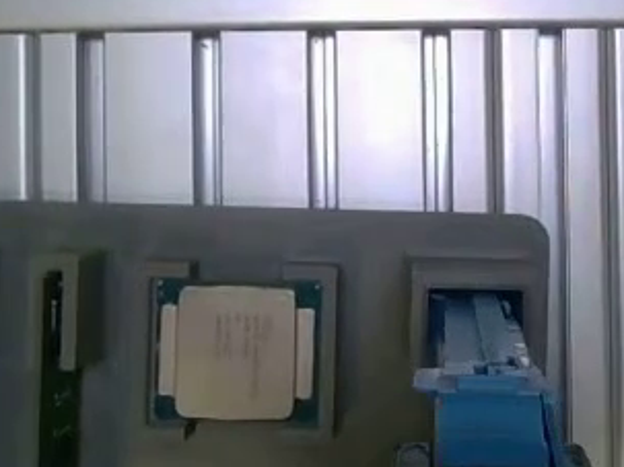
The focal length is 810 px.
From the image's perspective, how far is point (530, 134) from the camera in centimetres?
27.4

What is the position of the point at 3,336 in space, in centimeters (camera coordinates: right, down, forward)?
(-9.9, 3.3, 28.2)

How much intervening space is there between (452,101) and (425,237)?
0.05 meters

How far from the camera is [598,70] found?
0.886ft

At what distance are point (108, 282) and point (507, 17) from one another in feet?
0.53

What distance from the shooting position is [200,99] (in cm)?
28.4

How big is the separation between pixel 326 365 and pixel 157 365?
5.3 centimetres

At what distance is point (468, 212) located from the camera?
10.91 inches

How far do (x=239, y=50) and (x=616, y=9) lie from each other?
132 millimetres

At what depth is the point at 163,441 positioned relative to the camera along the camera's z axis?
0.28 metres

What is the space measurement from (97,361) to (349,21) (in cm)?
14.0

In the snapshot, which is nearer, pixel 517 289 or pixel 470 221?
pixel 517 289

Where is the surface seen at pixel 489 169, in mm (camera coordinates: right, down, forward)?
(62, -22, 276)

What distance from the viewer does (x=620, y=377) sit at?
0.907 ft

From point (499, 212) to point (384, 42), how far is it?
72mm

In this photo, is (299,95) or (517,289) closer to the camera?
(517,289)

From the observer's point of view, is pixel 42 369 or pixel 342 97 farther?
pixel 342 97

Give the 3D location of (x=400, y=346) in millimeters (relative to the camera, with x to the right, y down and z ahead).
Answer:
(30, 37, 271)

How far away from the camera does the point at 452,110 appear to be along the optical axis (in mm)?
276

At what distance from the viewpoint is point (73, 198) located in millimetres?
288

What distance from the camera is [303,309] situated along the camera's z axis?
264mm
